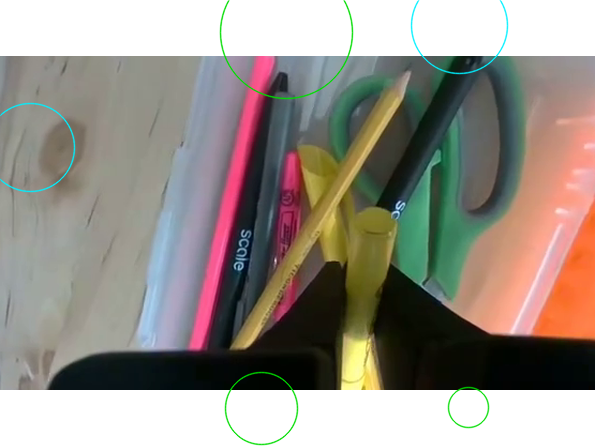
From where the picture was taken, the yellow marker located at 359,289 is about 8.4 centimetres away.
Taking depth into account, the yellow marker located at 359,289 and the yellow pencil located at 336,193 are 5.4 centimetres apart.
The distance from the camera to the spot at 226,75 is 14.2 centimetres.
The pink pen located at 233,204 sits 14.3 centimetres from the camera.
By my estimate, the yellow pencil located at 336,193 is 13.0 centimetres from the camera.
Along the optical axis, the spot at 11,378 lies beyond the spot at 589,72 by 7.8 centimetres.
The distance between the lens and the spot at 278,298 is 14.3 centimetres.
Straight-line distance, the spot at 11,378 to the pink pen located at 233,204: 14.9 centimetres.
